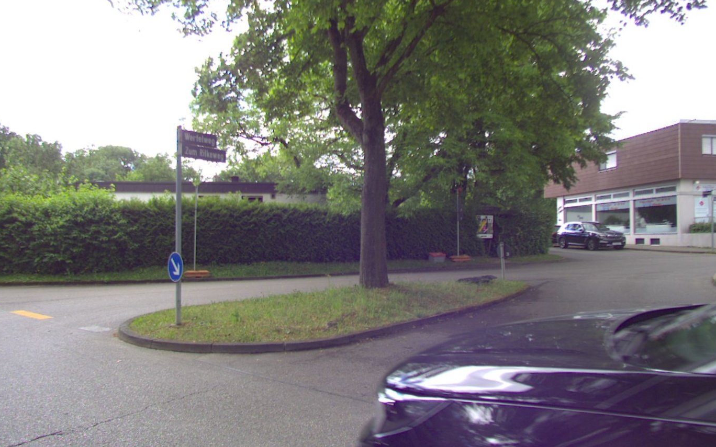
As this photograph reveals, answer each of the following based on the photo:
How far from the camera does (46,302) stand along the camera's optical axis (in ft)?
37.0

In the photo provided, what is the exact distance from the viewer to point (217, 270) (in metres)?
18.1

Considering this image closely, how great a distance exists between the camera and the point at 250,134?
2621 centimetres

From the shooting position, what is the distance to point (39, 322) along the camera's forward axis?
342 inches

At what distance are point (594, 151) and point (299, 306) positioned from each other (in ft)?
73.4

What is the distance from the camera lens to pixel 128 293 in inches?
521

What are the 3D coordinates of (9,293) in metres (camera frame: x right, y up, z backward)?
(-9.64, -1.87, -13.63)

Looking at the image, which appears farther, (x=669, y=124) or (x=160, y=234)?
(x=669, y=124)

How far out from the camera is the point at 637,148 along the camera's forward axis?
3487cm

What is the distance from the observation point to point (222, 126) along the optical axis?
2784cm

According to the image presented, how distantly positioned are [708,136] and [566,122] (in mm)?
24311

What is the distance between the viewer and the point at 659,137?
33.1 metres

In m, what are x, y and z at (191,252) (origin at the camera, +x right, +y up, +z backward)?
(-5.91, -0.99, -18.00)

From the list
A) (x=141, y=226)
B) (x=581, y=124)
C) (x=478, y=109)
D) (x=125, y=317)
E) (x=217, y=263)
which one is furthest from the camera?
(x=217, y=263)

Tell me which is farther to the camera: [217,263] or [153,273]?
[217,263]

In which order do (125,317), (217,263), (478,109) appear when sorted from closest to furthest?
(125,317)
(478,109)
(217,263)

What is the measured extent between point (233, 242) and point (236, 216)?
0.93 meters

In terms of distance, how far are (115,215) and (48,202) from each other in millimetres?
2316

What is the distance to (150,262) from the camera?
1754cm

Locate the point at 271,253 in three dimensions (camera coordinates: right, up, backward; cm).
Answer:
(-329, -111, -1951)

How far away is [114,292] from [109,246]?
3.72 metres

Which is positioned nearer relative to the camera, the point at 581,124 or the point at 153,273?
the point at 581,124

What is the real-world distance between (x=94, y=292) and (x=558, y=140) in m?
18.6
